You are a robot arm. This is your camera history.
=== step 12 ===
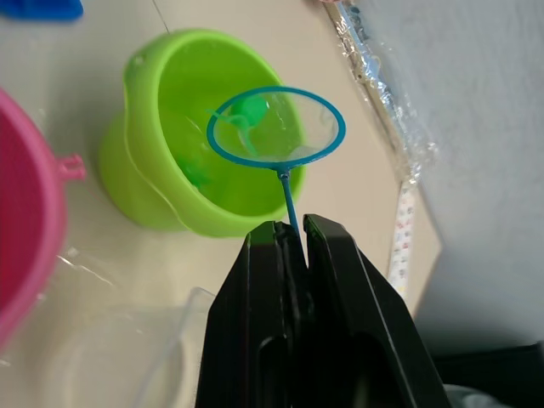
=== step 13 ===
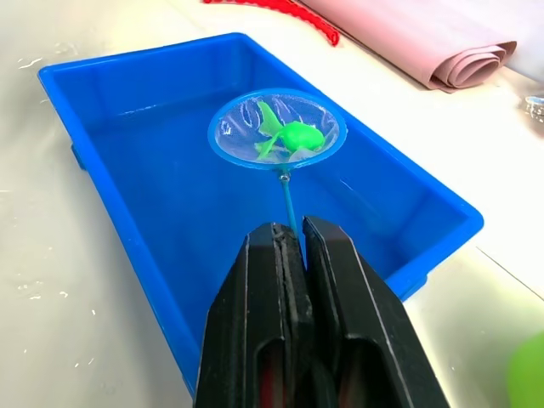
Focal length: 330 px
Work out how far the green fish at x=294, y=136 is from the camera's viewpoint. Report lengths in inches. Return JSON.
{"result_in": 7.3}
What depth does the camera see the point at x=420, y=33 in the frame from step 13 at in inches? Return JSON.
{"result_in": 19.9}
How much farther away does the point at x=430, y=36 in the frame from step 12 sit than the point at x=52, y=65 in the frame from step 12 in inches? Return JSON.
{"result_in": 12.7}
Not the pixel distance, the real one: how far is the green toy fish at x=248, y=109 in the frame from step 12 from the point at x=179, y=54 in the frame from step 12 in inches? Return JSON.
{"result_in": 1.9}
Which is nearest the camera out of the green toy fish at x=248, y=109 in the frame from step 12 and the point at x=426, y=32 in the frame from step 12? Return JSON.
{"result": "green toy fish at x=248, y=109 in the frame from step 12"}
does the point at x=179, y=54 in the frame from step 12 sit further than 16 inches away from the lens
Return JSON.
{"result": false}
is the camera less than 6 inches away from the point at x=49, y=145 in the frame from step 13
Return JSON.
{"result": false}
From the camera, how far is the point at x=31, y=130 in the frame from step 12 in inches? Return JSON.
{"result_in": 4.9}
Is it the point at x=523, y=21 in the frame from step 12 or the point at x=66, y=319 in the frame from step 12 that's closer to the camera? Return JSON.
{"result": "point at x=66, y=319 in the frame from step 12"}
